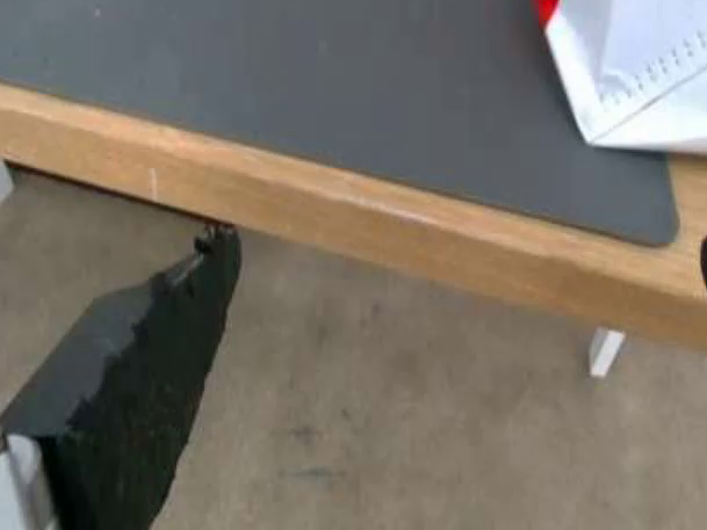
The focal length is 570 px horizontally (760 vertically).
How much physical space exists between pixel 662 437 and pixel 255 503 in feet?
2.425

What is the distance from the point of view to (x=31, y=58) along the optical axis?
24.8 centimetres

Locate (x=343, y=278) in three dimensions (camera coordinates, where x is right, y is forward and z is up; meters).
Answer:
(-0.014, 1.173, -0.023)

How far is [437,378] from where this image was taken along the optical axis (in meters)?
1.059

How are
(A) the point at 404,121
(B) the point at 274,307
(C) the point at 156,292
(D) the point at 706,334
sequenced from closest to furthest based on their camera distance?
(C) the point at 156,292, (D) the point at 706,334, (A) the point at 404,121, (B) the point at 274,307

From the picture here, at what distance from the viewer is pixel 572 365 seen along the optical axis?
1.085 m

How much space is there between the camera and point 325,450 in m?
0.979

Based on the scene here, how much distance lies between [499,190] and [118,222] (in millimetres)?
1151

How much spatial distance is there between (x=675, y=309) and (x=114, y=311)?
0.566ft

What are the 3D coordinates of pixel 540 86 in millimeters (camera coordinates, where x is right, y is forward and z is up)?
(82, 239, 58)

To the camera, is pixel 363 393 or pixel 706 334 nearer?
pixel 706 334

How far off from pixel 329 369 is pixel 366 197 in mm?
873

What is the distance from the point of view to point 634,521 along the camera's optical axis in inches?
36.40

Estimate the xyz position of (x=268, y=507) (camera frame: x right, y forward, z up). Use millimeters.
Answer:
(-127, 925, -288)

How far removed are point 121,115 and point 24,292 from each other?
1028mm

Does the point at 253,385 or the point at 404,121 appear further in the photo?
the point at 253,385

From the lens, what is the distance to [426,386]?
1050mm

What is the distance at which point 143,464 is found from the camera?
0.307ft

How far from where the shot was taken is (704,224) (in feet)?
0.643

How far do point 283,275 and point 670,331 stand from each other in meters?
1.015

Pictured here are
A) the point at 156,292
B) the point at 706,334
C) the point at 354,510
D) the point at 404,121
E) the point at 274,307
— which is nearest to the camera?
the point at 156,292

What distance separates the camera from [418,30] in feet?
0.867

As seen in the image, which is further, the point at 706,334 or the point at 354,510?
the point at 354,510
